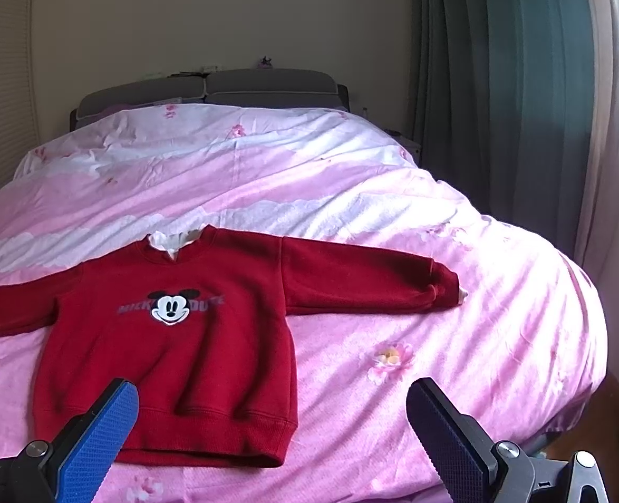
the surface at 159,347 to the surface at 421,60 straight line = 245.4 centimeters
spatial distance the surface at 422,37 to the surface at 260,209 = 218.9 centimeters
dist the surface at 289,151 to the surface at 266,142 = 7.9 centimeters
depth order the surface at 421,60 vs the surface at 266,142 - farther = the surface at 421,60
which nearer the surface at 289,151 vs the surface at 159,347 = the surface at 159,347
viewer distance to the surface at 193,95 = 181.7 centimeters
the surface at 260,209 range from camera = 64.8 centimeters
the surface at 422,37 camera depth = 191.8 centimeters
